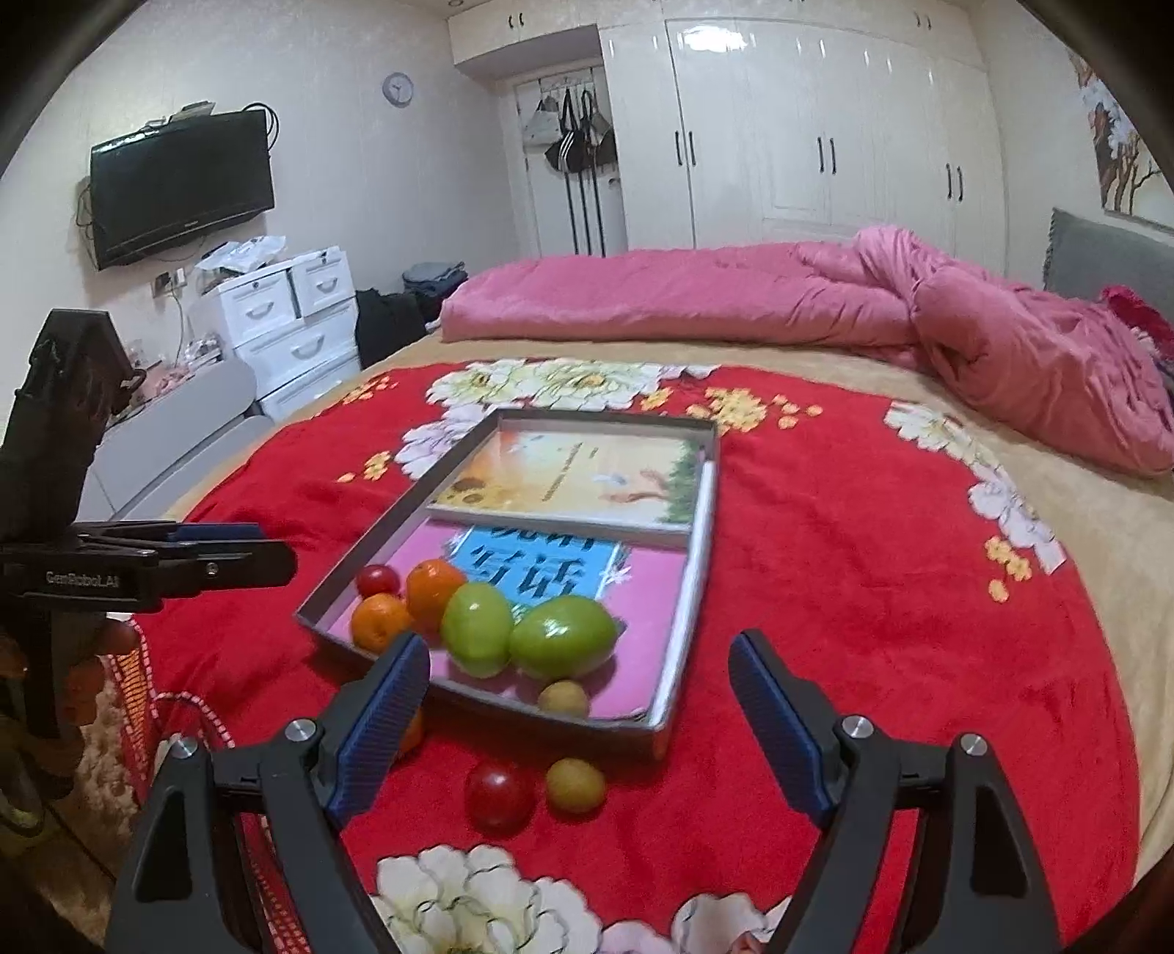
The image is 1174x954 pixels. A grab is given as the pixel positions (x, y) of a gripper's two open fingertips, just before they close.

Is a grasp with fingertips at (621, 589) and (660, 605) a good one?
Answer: No

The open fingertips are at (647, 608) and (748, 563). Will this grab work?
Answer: Yes

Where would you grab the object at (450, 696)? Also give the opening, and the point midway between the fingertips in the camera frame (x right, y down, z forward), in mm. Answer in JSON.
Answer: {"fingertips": [[662, 655], [705, 677]], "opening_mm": 26, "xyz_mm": [51, 76, 213]}

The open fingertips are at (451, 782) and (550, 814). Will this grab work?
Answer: Yes

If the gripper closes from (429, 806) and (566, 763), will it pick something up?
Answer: No

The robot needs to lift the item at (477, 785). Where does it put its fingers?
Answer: [[455, 783], [545, 810]]

